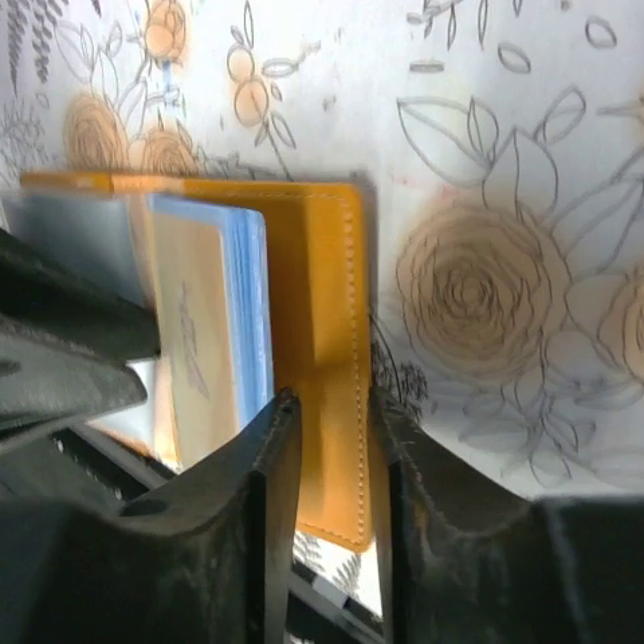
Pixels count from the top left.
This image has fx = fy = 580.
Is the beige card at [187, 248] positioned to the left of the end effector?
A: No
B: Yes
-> B
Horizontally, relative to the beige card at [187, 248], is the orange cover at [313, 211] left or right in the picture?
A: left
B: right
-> B
